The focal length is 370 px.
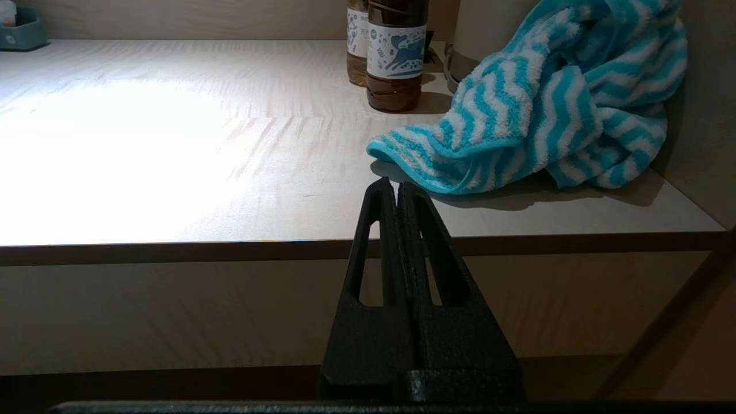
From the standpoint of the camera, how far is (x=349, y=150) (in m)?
0.36

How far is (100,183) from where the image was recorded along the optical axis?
31.5cm

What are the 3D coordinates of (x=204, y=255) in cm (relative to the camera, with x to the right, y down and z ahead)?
(-11.9, 3.4, 26.7)

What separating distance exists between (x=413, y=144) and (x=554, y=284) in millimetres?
167

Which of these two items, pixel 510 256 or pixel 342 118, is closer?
pixel 510 256

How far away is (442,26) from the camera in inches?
26.77

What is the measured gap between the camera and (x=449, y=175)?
31.4 cm

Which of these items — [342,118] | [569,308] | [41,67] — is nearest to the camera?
[569,308]

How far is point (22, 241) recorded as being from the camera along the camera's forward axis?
0.848 ft

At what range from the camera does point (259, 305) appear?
30.1cm

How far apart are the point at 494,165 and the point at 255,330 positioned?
9.58 inches

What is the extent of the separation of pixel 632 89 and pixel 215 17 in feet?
2.11

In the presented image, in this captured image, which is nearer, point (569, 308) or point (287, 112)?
point (569, 308)

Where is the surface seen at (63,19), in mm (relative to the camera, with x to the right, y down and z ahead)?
(-530, -328, 639)

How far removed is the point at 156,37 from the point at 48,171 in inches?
17.50

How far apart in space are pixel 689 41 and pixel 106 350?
1.861 feet

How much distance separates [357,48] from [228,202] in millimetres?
281

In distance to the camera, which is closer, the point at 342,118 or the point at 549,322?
the point at 549,322

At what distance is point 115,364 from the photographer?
34.1cm

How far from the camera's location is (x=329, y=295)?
0.30 m

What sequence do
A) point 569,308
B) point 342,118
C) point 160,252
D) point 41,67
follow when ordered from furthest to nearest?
point 41,67 → point 342,118 → point 569,308 → point 160,252

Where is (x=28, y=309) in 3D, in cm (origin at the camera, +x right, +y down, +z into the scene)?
(-26.9, 8.0, 29.1)

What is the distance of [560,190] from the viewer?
31.9 cm
